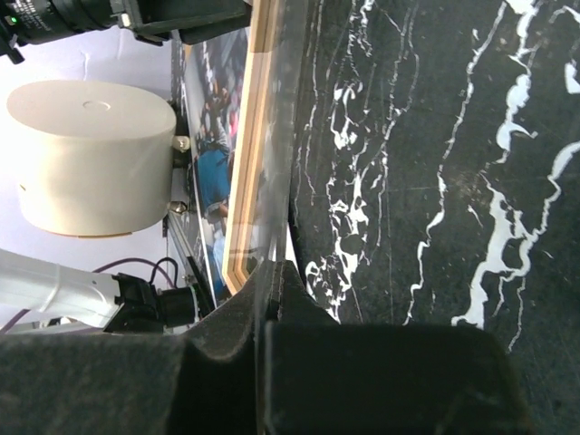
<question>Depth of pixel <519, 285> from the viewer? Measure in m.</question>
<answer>Approx. 0.158m</answer>
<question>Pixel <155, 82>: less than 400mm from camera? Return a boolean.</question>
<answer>False</answer>
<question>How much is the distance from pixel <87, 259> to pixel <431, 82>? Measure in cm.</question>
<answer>Approx. 85.8cm</answer>
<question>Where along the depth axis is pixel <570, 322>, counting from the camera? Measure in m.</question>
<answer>Approx. 0.141m</answer>
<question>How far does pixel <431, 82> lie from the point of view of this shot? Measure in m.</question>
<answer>Approx. 0.190m</answer>
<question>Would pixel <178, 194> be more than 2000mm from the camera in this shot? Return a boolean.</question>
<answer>False</answer>
